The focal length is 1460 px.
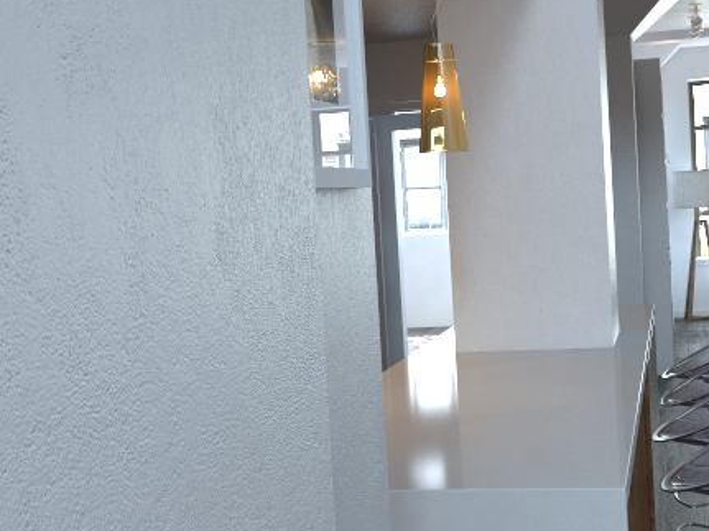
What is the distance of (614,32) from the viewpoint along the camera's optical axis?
10545 mm

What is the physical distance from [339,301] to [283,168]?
1.96ft

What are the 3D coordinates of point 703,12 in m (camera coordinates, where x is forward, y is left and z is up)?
(13.40, -3.16, 2.30)

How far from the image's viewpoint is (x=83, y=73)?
2.06 feet

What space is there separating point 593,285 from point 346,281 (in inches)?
161

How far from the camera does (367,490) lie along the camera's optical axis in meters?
1.63

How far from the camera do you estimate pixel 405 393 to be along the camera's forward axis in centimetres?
456

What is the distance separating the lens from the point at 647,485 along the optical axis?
5.49 meters

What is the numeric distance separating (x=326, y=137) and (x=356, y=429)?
13.0 inches

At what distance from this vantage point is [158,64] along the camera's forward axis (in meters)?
0.72

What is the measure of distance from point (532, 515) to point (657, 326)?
8493mm

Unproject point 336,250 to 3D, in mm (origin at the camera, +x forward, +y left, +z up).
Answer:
(1532, 19, 15)

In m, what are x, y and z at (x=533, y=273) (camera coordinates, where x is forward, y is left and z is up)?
(5.60, -0.68, -0.03)

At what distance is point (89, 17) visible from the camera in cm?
64

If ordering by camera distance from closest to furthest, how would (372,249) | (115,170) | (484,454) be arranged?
1. (115,170)
2. (372,249)
3. (484,454)

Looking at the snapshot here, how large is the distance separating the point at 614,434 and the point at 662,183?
309 inches

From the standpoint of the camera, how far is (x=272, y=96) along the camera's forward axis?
930 millimetres

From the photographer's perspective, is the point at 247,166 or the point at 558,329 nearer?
the point at 247,166

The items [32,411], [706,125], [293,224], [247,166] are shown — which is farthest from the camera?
[706,125]

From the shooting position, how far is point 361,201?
1.67 meters

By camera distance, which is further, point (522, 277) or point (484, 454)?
point (522, 277)

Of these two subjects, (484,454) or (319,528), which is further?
(484,454)

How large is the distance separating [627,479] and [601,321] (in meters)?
2.51
